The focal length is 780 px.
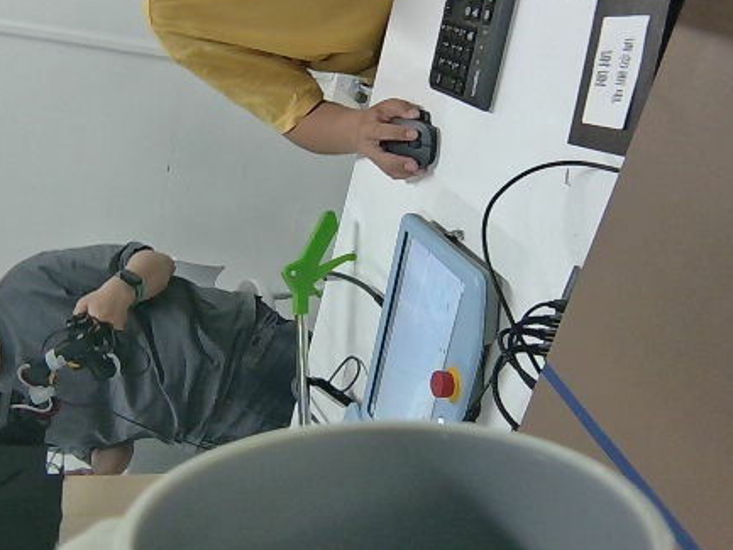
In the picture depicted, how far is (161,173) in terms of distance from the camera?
2.397 metres

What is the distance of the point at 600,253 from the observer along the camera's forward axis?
1.734 ft

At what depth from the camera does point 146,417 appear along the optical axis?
1.688m

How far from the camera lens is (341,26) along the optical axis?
118.3cm

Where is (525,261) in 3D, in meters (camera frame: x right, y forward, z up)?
(0.157, 0.788, 0.014)

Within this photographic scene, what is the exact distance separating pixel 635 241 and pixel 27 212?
85.61 inches

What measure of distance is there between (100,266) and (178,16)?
0.716 meters

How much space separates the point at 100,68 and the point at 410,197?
1.502 metres

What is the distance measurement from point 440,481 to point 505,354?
52.8cm

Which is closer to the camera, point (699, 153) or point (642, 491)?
point (699, 153)

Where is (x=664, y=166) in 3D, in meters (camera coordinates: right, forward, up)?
(0.178, 0.478, 0.065)

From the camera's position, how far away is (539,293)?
764 millimetres

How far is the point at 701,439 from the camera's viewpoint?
1.465 feet

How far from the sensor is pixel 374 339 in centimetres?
112.4

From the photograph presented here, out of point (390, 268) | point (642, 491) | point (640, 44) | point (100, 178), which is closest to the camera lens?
point (642, 491)

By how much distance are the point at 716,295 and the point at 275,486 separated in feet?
1.161

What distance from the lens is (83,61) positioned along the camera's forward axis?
2.164 m

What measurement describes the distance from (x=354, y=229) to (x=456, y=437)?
1070mm

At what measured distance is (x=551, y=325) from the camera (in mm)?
668

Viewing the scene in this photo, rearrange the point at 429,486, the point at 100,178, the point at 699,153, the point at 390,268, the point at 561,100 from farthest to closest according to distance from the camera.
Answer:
the point at 100,178, the point at 390,268, the point at 561,100, the point at 699,153, the point at 429,486

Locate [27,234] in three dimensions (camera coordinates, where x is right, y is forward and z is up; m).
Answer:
(-1.037, 2.340, 0.123)

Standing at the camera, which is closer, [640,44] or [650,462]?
[650,462]

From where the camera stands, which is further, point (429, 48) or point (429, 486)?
point (429, 48)
